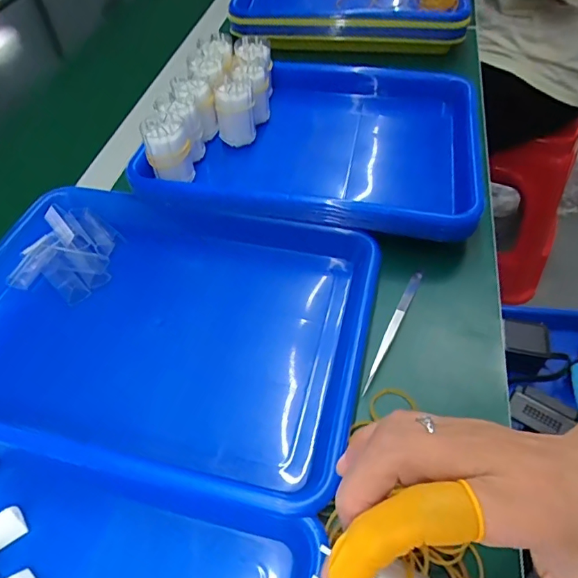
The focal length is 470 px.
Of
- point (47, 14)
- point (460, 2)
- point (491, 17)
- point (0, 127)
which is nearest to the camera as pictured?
point (460, 2)

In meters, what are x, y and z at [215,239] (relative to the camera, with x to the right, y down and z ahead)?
(-0.070, -0.047, 0.452)

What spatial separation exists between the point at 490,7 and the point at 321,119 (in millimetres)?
766

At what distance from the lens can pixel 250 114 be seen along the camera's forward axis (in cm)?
50.1

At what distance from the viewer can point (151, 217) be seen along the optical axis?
1.496ft

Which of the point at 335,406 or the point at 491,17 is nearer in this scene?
the point at 335,406

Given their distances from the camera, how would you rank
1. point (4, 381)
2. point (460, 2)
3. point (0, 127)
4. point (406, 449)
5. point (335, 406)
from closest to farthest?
1. point (406, 449)
2. point (335, 406)
3. point (4, 381)
4. point (460, 2)
5. point (0, 127)

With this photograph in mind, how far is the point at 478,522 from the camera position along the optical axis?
6.44 inches

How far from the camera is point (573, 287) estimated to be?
156.1 cm

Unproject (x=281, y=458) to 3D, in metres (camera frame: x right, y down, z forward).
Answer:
(-0.005, 0.114, 0.318)

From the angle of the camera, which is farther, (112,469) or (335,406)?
(335,406)

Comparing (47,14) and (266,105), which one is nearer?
(266,105)

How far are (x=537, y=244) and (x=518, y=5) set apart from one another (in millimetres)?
592

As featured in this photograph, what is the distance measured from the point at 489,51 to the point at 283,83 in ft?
2.205

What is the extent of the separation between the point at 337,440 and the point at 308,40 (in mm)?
609

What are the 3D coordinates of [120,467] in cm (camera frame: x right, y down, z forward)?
(-10.5, 11.1, 29.5)

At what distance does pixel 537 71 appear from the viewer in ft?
3.174

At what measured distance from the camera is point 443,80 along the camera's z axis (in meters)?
0.567

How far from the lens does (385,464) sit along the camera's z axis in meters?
0.177

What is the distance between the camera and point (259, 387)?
37.1cm

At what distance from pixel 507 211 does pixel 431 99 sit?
4.109ft

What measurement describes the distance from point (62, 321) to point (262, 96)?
31.2 cm

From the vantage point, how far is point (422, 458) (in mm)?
177
